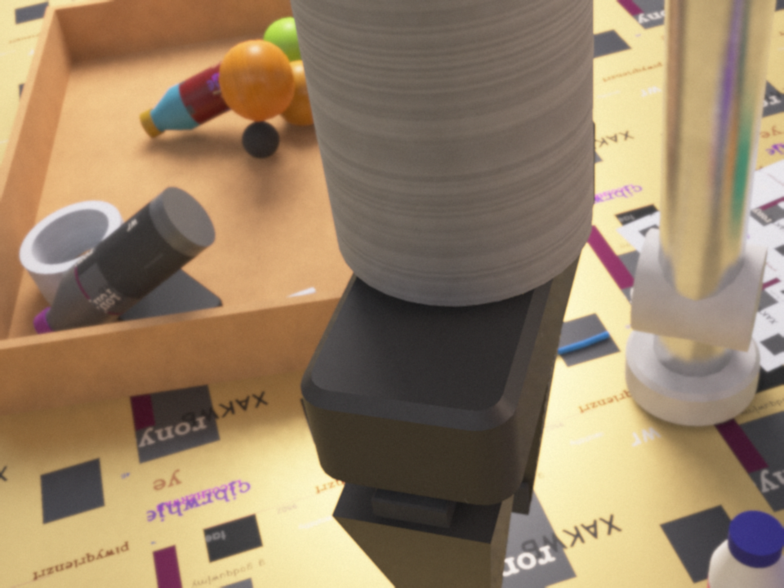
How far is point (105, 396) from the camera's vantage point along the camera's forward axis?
0.913 metres

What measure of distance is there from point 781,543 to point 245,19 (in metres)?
0.963

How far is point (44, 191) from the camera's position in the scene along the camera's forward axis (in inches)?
45.23

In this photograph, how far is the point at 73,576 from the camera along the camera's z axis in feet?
2.584

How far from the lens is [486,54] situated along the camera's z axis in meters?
0.184

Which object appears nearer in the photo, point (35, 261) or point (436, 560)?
point (436, 560)

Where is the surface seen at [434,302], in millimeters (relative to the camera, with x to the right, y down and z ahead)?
(9, 2, 222)

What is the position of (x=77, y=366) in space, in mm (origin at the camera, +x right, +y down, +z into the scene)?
(-258, 59, 887)

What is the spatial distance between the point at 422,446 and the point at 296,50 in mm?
1053

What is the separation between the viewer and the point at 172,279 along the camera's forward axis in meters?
1.005

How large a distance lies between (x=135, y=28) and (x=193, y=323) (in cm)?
60.0

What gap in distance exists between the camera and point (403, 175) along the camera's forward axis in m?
0.202

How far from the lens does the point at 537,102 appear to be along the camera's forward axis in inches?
7.66

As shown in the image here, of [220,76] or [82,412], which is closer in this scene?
[82,412]

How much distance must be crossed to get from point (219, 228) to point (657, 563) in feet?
1.774

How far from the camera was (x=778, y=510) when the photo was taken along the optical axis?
0.761 meters

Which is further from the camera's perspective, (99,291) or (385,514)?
(99,291)
